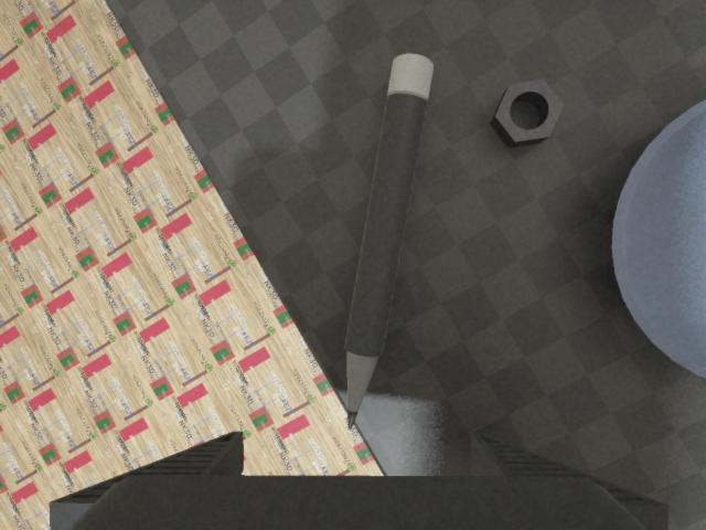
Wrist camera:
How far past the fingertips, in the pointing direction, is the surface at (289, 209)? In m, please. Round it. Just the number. 0.01
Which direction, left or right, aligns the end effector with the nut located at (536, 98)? right
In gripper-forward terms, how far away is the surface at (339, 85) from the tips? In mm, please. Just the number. 6
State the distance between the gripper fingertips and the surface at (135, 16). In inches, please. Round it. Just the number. 8
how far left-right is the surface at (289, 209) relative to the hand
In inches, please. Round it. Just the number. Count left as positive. 1
